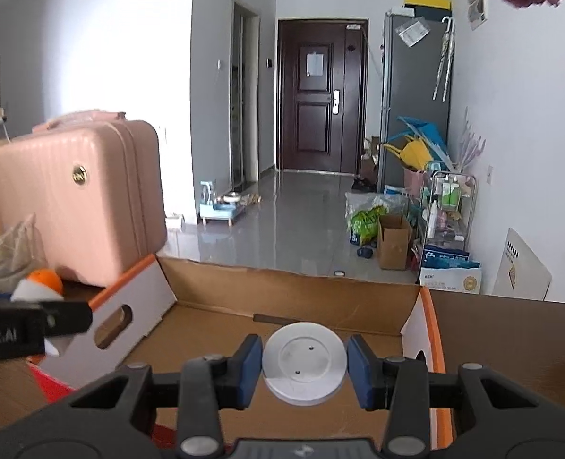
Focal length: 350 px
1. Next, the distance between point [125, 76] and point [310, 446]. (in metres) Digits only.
3.178
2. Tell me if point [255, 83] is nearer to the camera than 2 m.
no
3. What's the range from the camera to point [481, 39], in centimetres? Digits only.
157.2
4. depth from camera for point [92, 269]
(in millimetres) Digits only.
453
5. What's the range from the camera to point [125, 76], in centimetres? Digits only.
259.0
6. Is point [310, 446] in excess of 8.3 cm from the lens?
no
